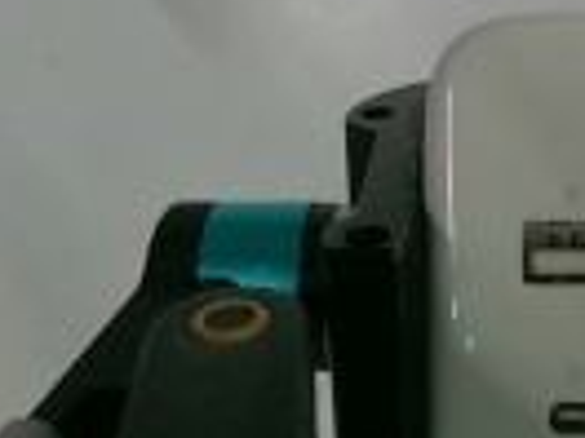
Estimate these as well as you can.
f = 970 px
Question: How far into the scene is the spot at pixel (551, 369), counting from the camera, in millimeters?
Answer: roughly 83 millimeters

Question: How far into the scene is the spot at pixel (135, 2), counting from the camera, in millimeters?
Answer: roughly 261 millimeters

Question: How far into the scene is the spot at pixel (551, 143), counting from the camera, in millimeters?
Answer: roughly 83 millimeters

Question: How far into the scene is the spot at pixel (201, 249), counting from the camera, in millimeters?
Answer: roughly 88 millimeters

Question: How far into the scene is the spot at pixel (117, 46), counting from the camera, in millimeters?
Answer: roughly 262 millimeters

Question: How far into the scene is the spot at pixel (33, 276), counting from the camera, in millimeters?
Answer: roughly 269 millimeters

